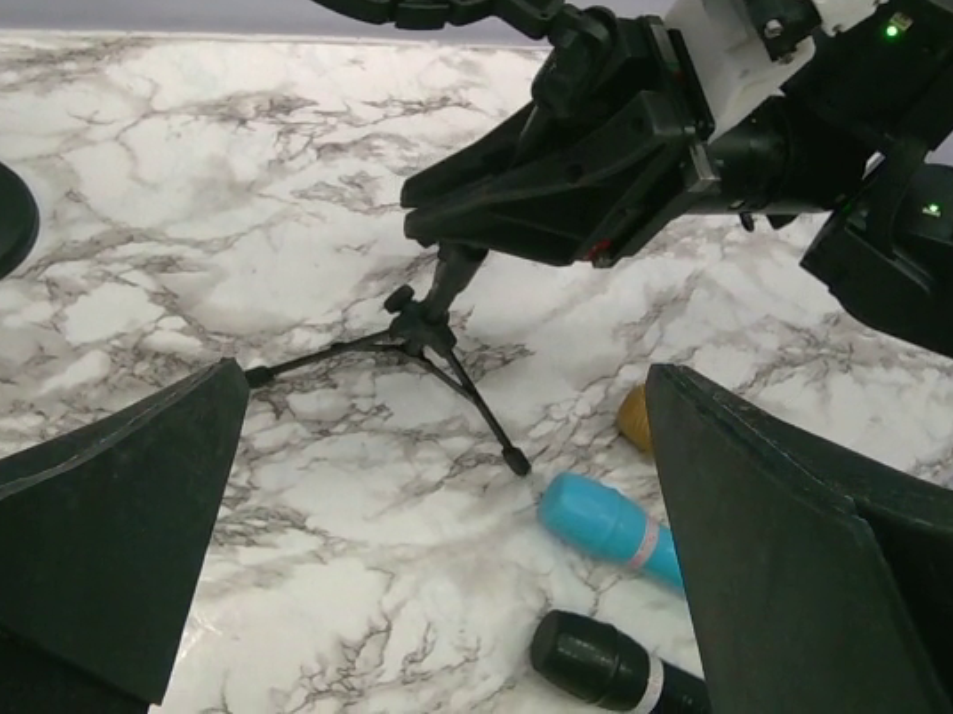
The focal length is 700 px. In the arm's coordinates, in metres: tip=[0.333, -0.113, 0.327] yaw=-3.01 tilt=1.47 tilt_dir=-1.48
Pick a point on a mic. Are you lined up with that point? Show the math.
Mic: at (578, 652)
Spot straight below the gripper: (301, 615)
Gap right in the image ~ 0.153 m
Gap up in the image ~ -0.019 m
Image right, in the arm's axes = (cos(yaw), sin(yaw)) = (cos(-3.01), sin(-3.01)) = (-0.991, -0.131)
Image up, in the arm's axes = (-sin(yaw), cos(yaw)) = (0.131, -0.991)
Move = gap right * image right + gap up * image up = 0.153 * (-0.991, -0.131) + (-0.019) * (0.131, -0.991) = (-0.154, -0.001) m
Goal = tip + move = (0.333, -0.113) + (-0.154, -0.001) = (0.179, -0.114) m
Length of the move = sqrt((-0.154)**2 + (-0.001)**2) = 0.154 m
Lined up (within 0.02 m)? 0.154 >= 0.02, so no
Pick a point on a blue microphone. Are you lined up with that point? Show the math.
Blue microphone: at (584, 510)
Spot straight below the gripper: (301, 615)
Gap right in the image ~ 0.161 m
Gap up in the image ~ 0.061 m
Image right, in the arm's axes = (cos(yaw), sin(yaw)) = (cos(-3.01), sin(-3.01)) = (-0.991, -0.131)
Image up, in the arm's axes = (-sin(yaw), cos(yaw)) = (0.131, -0.991)
Move = gap right * image right + gap up * image up = 0.161 * (-0.991, -0.131) + 0.061 * (0.131, -0.991) = (-0.152, -0.082) m
Goal = tip + move = (0.333, -0.113) + (-0.152, -0.082) = (0.181, -0.195) m
Length of the move = sqrt((-0.152)**2 + (-0.082)**2) = 0.173 m
Lined up (within 0.02 m)? 0.173 >= 0.02, so no
